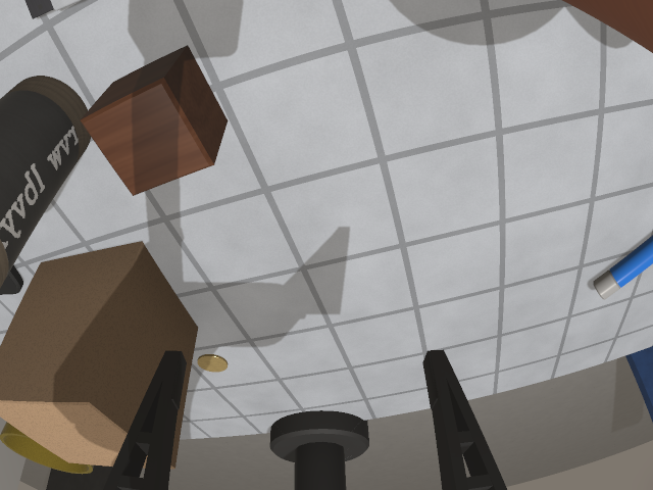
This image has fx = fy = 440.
Camera distance of the cube at <158, 123>? Round it.
=> About 0.13 meters.
How distant is the surface at <67, 94> from the surface at <558, 68>? Round it.
=> About 0.20 meters.
If you stretched a string from the cube at <158, 123> straight to the coin at <212, 362>, how long would it be? Round it.
=> About 0.20 meters.
For the log: distance between the box at <89, 352> and the surface at <448, 77>? Round it.
=> About 0.19 meters.
